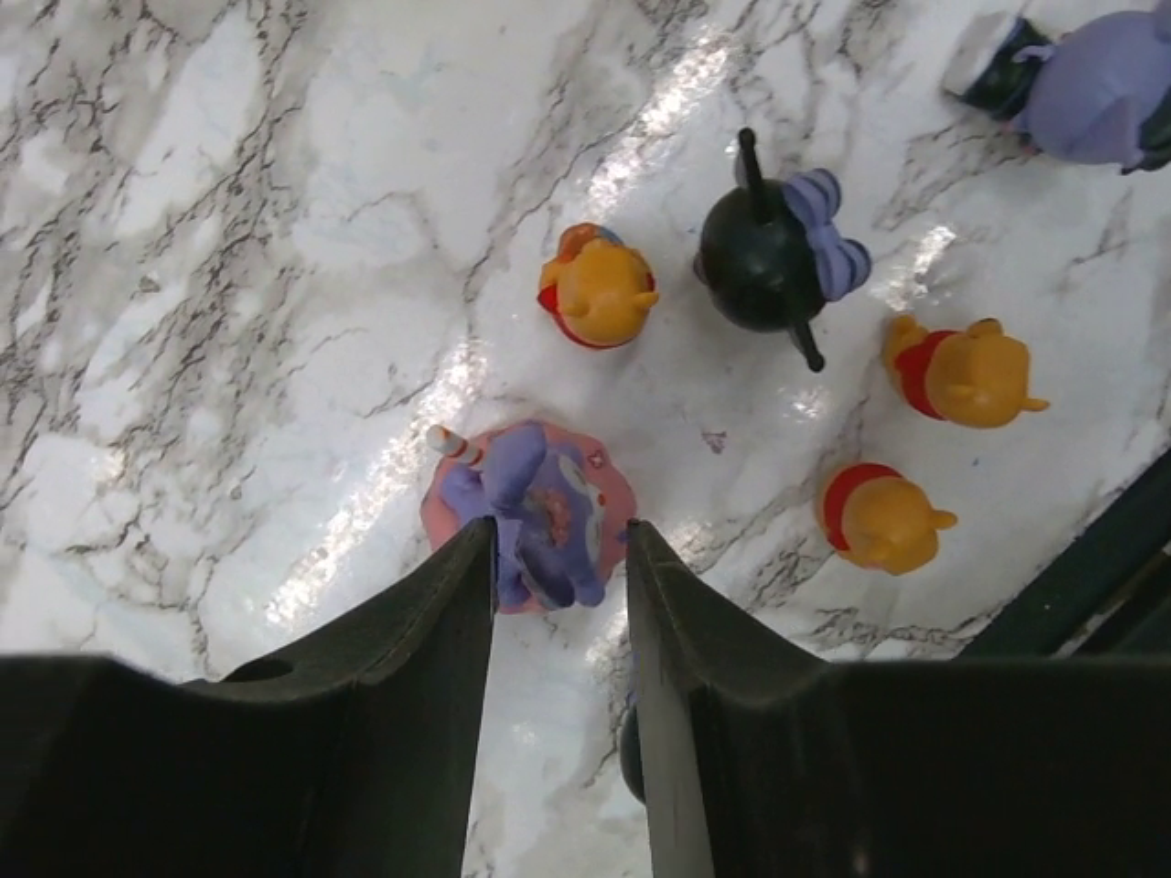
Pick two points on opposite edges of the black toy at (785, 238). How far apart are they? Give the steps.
Real span ~ 4.0 cm
Endpoints: (742, 326), (821, 169)
Apparent span = sqrt((821 - 742)**2 + (326 - 169)**2) = 176 px
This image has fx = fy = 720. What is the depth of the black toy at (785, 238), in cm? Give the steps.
Distance from the camera = focal length * real span / apparent span = 720 * 4.0 / 176 = 16.4 cm
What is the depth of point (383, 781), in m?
0.065
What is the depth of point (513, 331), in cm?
22.2
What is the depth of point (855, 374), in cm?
22.1
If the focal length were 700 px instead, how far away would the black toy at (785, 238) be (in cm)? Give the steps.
Distance from the camera = focal length * real span / apparent span = 700 * 4.0 / 176 = 15.9 cm
